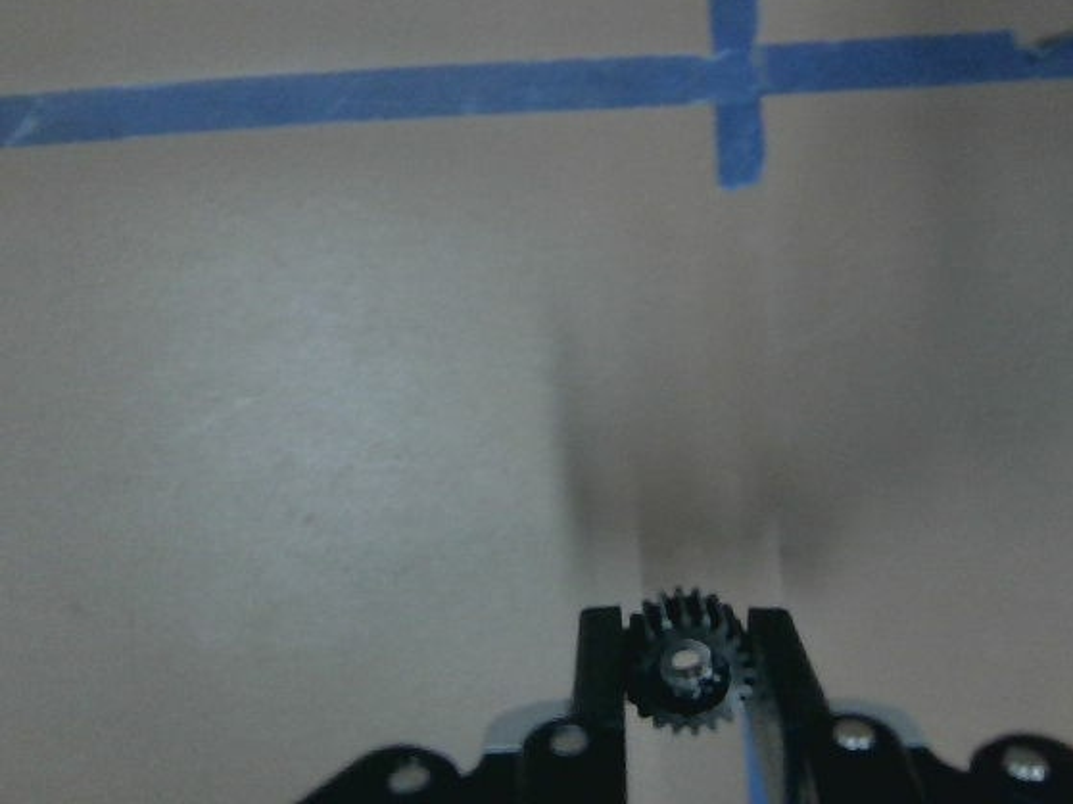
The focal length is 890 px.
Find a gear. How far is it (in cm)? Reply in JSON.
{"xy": [688, 664], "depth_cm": 14.6}
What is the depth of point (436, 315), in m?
0.18
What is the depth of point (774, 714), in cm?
12.5
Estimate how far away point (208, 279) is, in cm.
17.9
